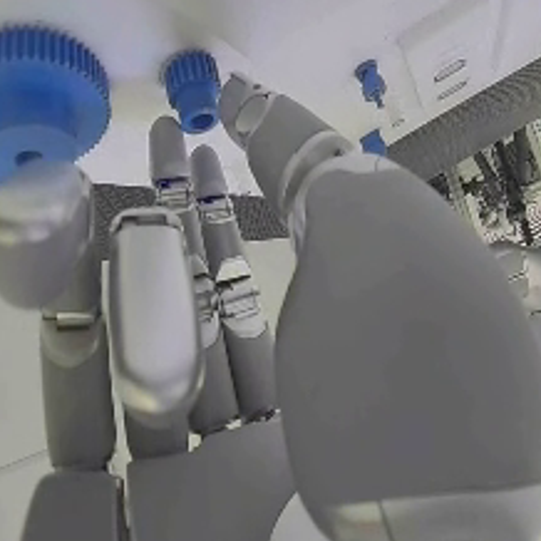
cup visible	no
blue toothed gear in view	yes
